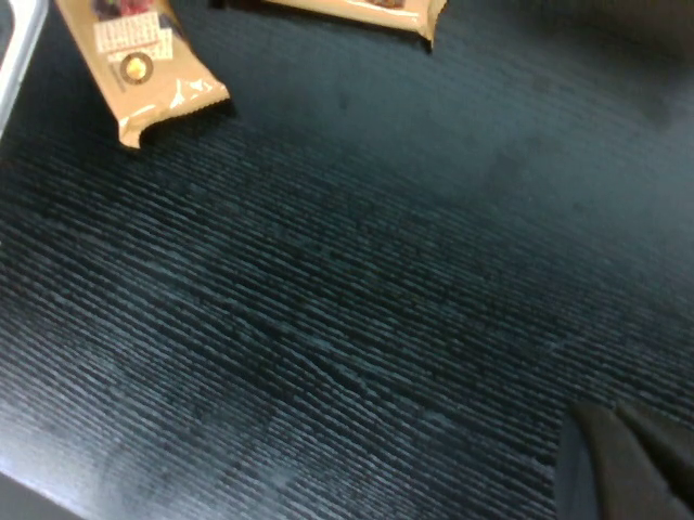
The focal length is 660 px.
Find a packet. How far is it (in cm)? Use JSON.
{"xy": [148, 73], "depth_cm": 36.0}
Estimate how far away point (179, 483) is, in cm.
35.1
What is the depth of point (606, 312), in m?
0.350
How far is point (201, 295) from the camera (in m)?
0.363
